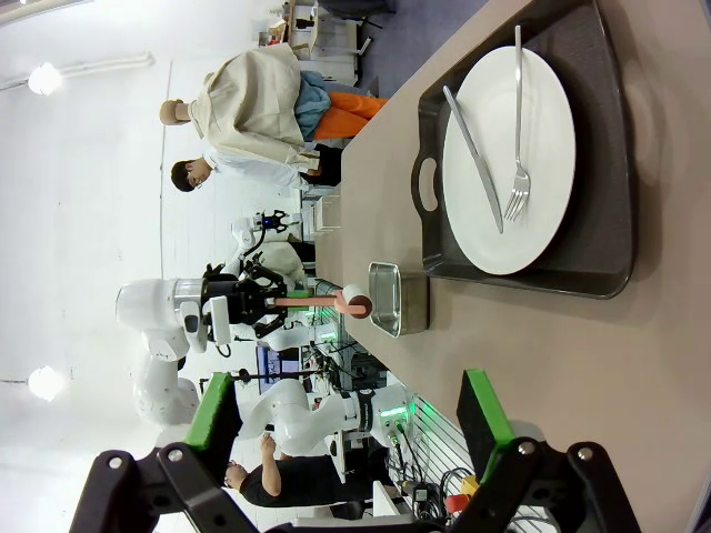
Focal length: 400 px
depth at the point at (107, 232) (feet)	10.7
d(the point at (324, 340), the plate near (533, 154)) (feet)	6.7
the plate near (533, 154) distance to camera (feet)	1.2
